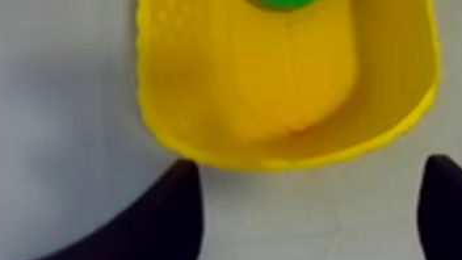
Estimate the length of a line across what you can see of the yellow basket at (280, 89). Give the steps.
True span: about 19.0 cm
Opposite edges: (138, 3), (431, 3)
Span in the image = 431 - 138 = 293 px
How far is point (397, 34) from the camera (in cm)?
37.2
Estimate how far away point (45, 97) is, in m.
0.436
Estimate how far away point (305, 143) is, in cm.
37.4
